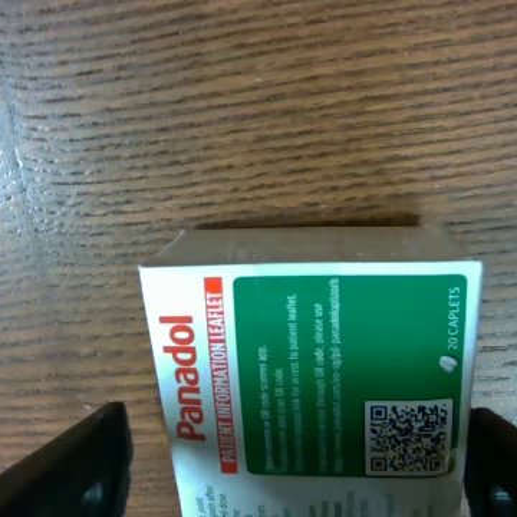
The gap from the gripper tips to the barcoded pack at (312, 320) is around 36 mm.
